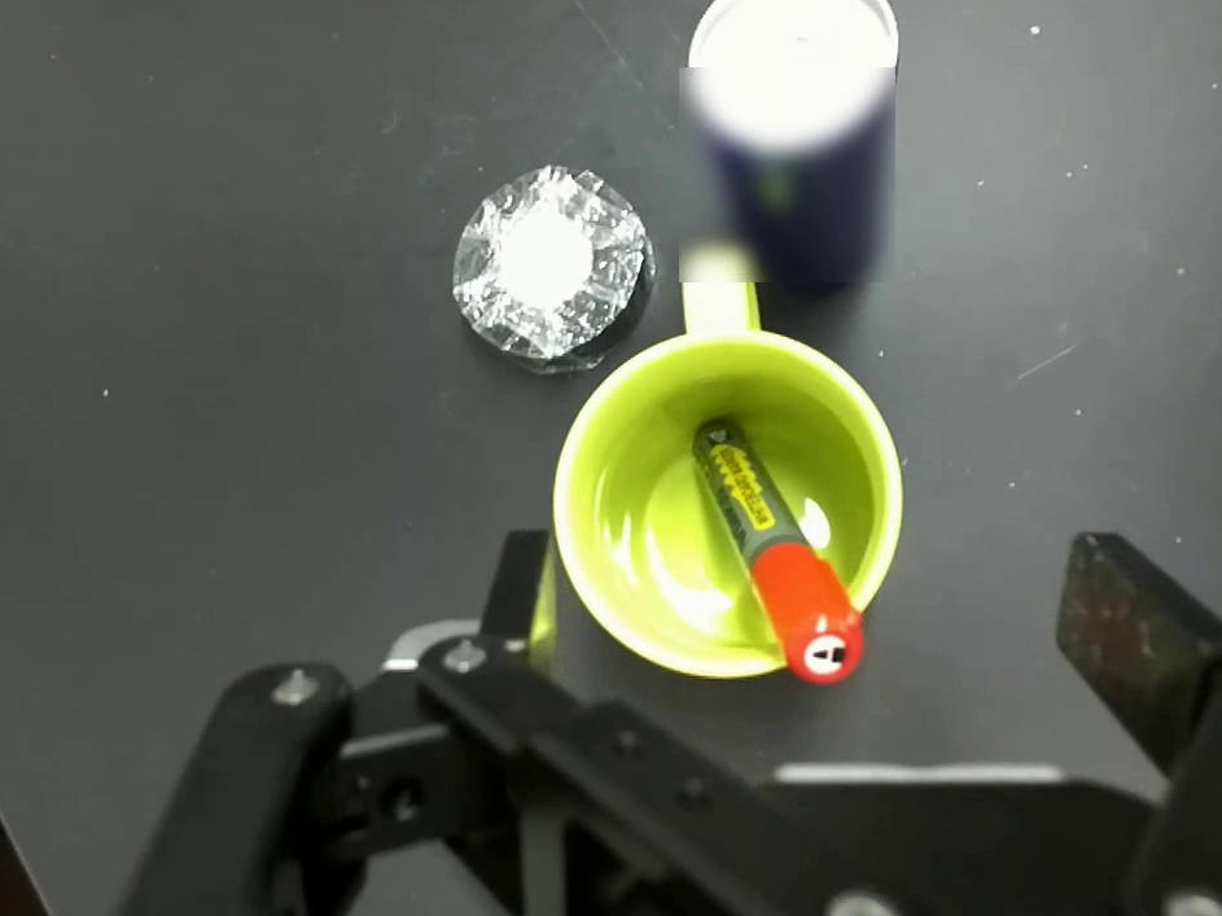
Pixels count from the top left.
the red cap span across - 2 centimetres
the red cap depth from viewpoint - 22 centimetres
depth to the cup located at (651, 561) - 32 centimetres
